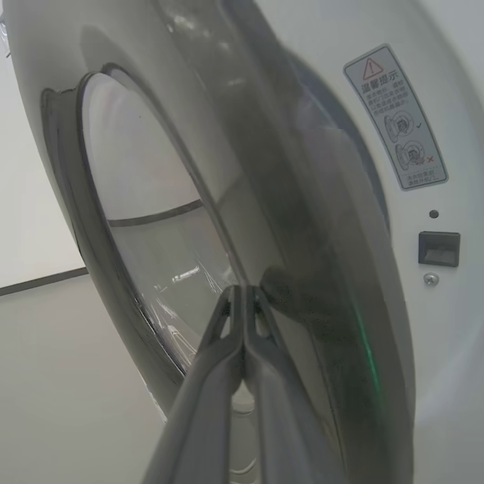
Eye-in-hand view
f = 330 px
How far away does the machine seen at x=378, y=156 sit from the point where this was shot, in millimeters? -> 193 millimeters
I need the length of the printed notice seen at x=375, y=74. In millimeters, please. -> 79 millimeters
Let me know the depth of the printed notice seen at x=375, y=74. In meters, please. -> 0.174 meters
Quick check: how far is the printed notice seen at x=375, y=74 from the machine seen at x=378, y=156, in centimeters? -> 4.5 centimeters
